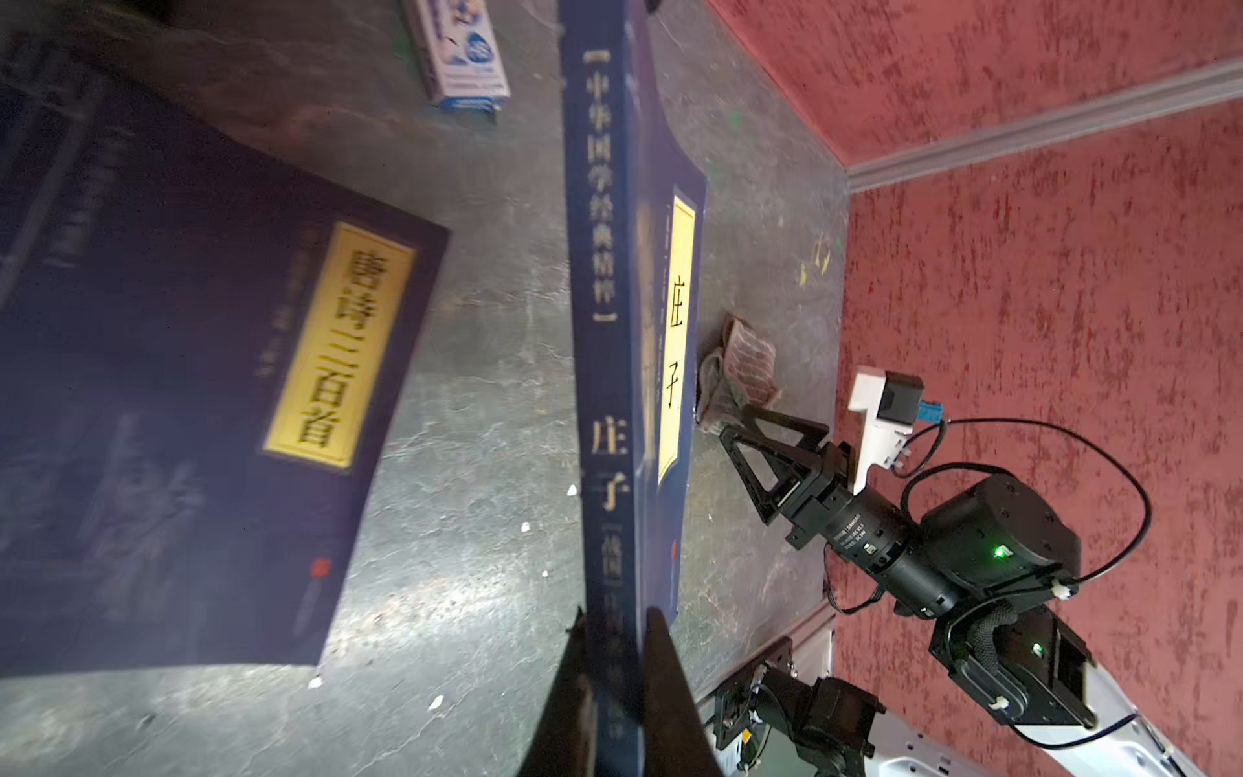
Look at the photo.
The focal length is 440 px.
How long is the yellow title label at (330, 381) at its longest point? Reply in plain English. Maybe 9.2 cm.
